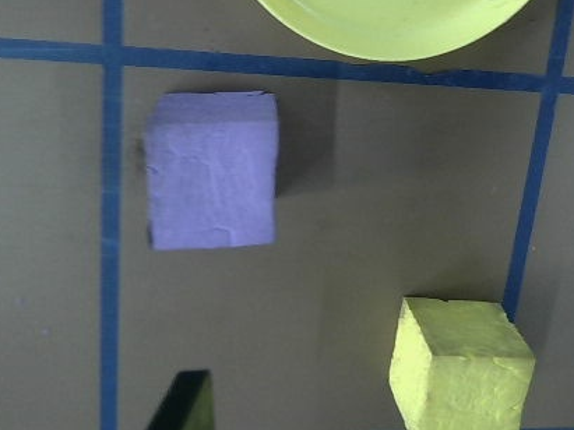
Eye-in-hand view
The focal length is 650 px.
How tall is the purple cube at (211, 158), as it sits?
6.1 cm
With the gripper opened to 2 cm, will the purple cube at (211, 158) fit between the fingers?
no
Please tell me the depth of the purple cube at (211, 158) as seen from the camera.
29.0 cm
